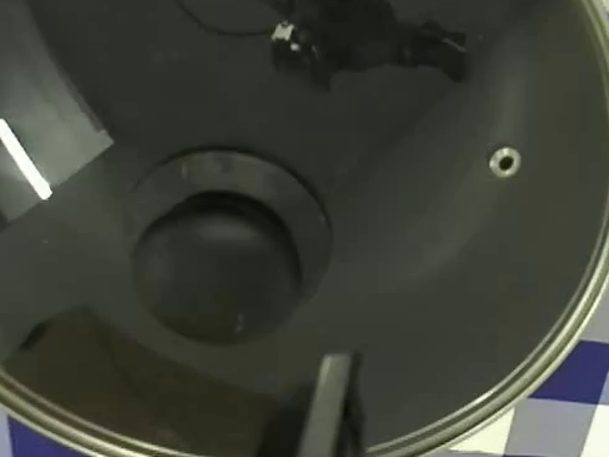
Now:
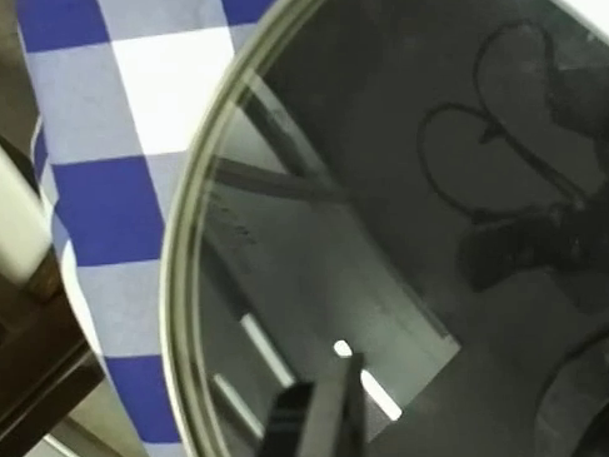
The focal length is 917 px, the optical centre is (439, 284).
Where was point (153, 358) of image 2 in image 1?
out of view
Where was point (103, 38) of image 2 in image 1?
out of view
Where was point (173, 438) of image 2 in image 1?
out of view
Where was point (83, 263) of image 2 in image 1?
out of view
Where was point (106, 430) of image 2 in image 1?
out of view
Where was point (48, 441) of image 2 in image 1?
out of view
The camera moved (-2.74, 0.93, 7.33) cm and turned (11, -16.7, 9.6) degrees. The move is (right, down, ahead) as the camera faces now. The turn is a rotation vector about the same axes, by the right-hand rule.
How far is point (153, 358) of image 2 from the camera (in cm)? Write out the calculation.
Same point in image 1: out of view, so can't triangulate
Depth ≈ 35.8 cm
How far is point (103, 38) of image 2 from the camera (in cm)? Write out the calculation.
Same point in image 1: out of view, so can't triangulate
Depth ≈ 31.7 cm
